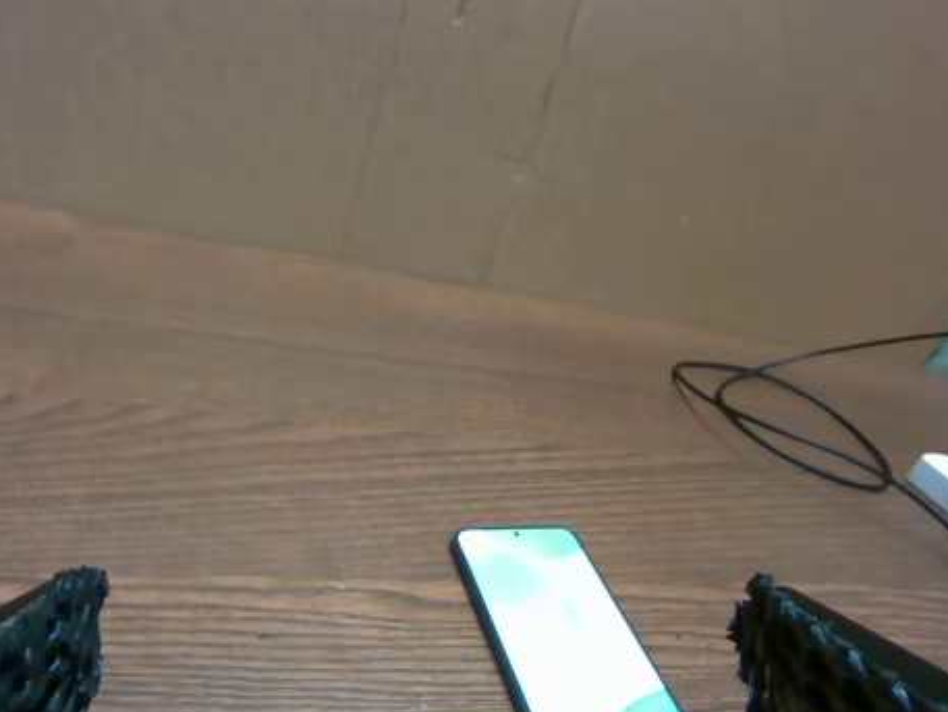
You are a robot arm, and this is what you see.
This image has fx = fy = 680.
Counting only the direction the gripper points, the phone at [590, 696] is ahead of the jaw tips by thirteen centimetres.
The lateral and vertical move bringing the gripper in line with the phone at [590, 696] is seven centimetres to the right and eighteen centimetres down.
